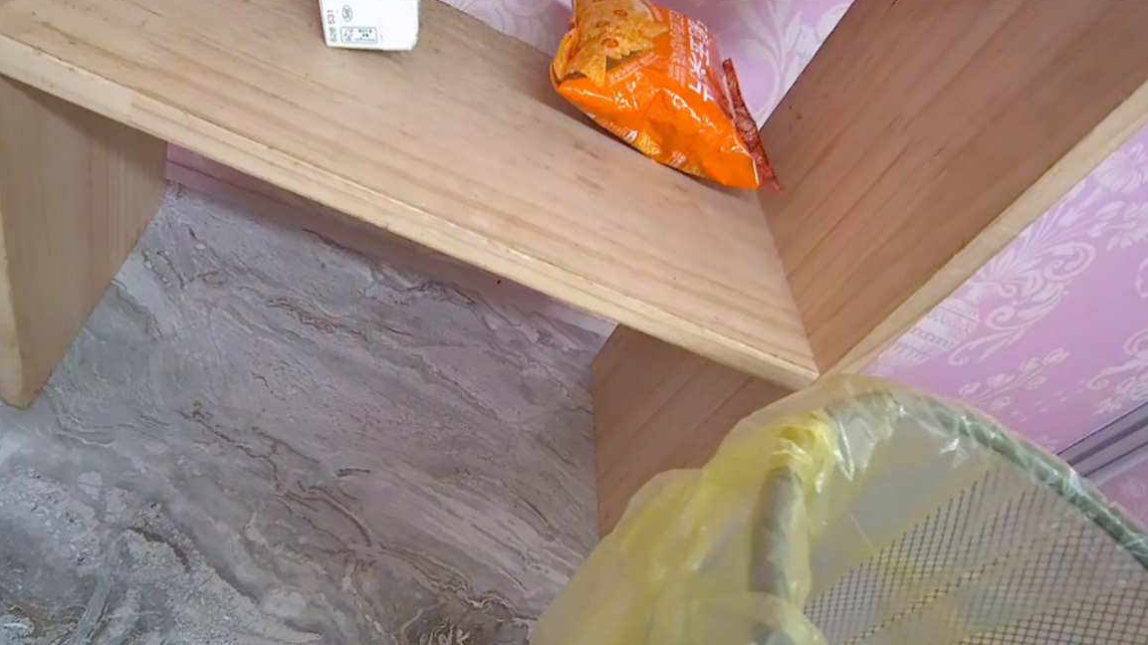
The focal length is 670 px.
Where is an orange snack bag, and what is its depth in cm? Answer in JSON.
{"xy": [638, 69], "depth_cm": 35.4}
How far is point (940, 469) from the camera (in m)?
0.238
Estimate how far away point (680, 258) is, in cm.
33.9
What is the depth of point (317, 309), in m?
0.514
